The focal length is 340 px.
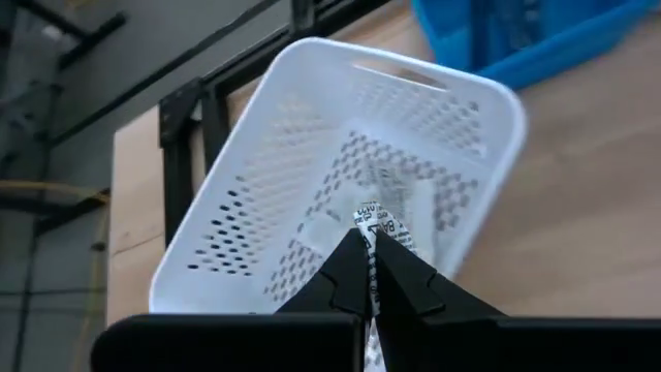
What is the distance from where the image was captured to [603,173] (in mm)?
189

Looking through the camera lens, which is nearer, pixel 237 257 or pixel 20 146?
pixel 237 257

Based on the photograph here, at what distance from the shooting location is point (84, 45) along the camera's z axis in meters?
2.527

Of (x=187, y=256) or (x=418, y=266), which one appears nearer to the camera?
(x=418, y=266)

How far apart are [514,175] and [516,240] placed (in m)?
0.041

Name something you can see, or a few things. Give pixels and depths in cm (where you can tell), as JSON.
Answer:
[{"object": "white basket", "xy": [341, 177], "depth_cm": 25.9}, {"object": "silvery printed sachet", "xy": [374, 221]}]

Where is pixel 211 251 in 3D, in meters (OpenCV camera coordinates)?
(-0.082, 0.043, 0.226)

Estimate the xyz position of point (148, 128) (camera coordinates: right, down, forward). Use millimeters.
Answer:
(-222, -72, 401)

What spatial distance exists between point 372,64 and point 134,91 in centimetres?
232.3

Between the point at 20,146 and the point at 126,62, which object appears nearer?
the point at 126,62

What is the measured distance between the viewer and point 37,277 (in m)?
2.060

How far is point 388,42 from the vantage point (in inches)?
10.95

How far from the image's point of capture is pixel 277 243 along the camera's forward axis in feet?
0.874

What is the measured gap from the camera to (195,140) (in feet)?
1.144

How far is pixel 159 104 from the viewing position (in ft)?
1.191

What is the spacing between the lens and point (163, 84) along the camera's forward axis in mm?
1949

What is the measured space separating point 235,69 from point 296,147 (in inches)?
5.48

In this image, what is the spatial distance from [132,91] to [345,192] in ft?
7.567
